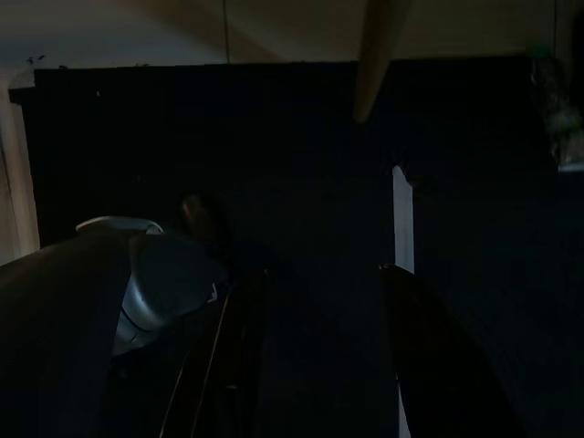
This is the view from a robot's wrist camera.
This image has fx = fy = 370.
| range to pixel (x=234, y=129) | 60.4 cm |
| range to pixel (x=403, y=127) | 59.0 cm |
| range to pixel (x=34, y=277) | 16.0 cm |
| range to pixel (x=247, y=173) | 60.8 cm |
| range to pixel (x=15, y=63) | 59.6 cm |
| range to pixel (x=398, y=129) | 59.1 cm |
